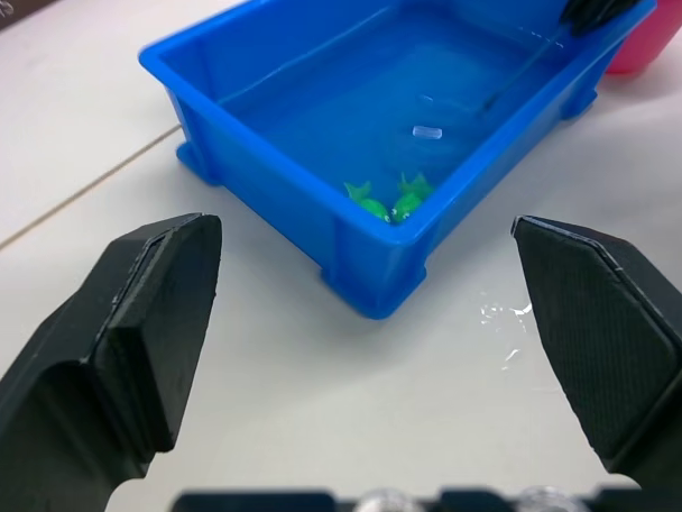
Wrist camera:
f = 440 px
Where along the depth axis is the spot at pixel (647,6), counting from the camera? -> Roughly 27.3 cm.
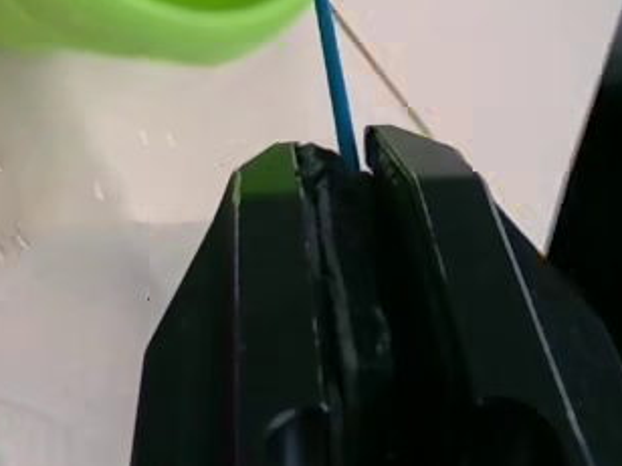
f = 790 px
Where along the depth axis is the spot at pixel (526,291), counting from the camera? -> Roughly 6.4 cm.
